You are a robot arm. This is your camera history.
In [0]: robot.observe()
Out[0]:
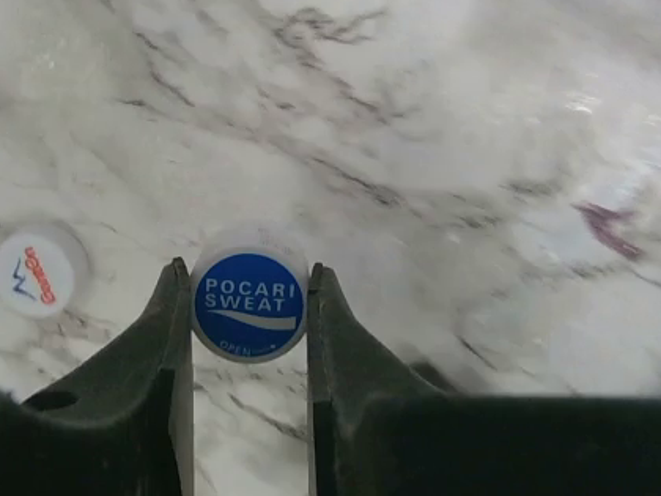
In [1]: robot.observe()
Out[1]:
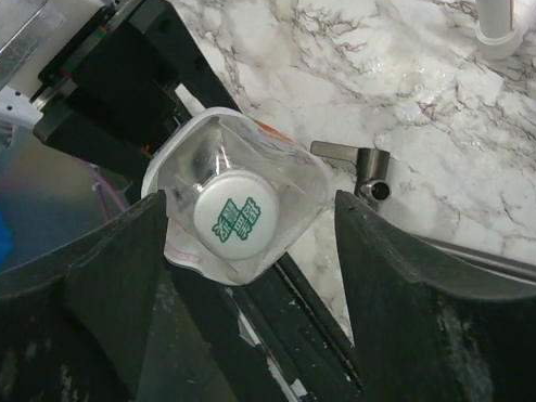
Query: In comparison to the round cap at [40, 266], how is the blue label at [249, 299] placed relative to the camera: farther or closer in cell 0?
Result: Closer
